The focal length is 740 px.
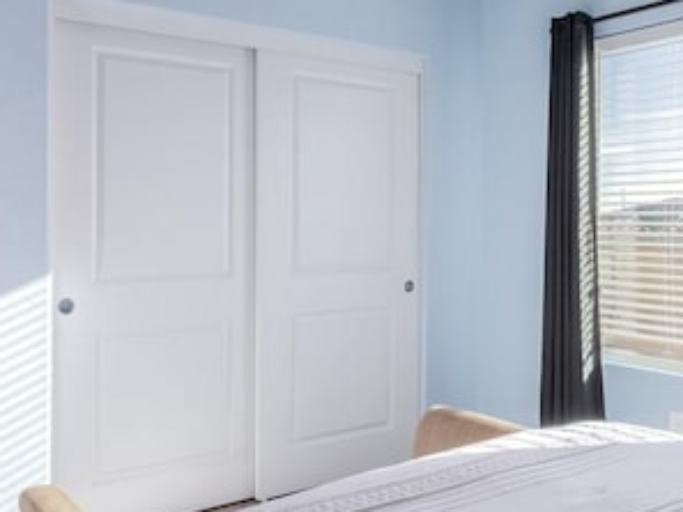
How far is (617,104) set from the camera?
3399 millimetres

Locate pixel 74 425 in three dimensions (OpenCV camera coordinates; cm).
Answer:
(-101, 64, 276)

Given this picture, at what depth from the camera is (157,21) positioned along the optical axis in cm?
282

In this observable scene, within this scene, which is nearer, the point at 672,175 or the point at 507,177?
the point at 672,175

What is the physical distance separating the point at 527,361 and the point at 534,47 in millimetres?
1531

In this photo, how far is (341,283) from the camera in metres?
3.48

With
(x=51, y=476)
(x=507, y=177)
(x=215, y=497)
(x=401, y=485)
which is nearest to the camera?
(x=401, y=485)

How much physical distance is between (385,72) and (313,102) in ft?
1.50

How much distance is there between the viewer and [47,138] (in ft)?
8.36

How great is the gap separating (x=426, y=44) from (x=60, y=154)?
189 centimetres

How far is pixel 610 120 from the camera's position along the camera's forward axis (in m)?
3.42

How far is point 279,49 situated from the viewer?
3201mm

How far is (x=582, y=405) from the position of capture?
10.9 ft

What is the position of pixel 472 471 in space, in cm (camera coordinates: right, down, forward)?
(28, 47, 167)

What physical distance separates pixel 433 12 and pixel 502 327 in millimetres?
1619

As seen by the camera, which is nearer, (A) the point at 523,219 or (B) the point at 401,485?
(B) the point at 401,485

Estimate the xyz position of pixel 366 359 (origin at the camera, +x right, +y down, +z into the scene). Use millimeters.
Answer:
(113, 493, 3605)

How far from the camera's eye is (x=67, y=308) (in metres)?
2.72

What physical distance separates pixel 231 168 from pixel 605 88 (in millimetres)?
1746

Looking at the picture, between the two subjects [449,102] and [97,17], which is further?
[449,102]

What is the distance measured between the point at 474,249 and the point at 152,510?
2.03 meters

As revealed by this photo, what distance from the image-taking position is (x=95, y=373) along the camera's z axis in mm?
2810

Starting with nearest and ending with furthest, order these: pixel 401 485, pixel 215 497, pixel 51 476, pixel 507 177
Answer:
1. pixel 401 485
2. pixel 51 476
3. pixel 215 497
4. pixel 507 177
